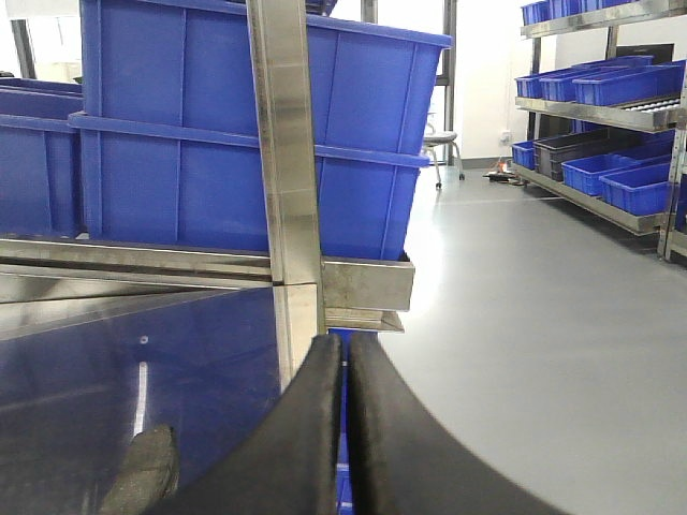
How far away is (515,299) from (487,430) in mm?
1056

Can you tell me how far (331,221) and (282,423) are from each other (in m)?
0.680

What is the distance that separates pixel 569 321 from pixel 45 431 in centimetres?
240.9

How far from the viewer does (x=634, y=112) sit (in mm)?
2965

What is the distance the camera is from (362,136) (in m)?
0.726

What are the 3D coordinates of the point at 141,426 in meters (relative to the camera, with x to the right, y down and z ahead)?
(-0.155, 0.144, 0.410)

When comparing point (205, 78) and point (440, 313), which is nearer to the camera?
point (205, 78)

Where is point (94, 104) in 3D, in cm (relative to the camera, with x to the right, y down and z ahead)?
(-31.4, -17.1, 67.7)

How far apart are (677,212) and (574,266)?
618mm

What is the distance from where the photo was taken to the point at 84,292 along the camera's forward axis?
0.664 meters

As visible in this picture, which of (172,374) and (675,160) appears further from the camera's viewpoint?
(675,160)

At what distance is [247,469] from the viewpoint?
0.067 meters

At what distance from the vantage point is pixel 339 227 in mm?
763

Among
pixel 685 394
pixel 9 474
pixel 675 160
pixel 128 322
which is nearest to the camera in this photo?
pixel 9 474

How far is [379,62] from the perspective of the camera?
694mm

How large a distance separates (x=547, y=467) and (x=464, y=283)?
1.382m

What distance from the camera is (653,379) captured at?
6.563 ft

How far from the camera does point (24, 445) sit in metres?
0.397

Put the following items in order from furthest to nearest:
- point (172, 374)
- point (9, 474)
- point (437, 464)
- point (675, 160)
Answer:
point (675, 160), point (172, 374), point (9, 474), point (437, 464)

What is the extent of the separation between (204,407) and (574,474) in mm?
1485

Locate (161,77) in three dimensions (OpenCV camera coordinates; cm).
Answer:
(-23.0, -20.5, 67.5)

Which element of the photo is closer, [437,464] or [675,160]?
[437,464]

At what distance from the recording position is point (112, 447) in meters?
0.384
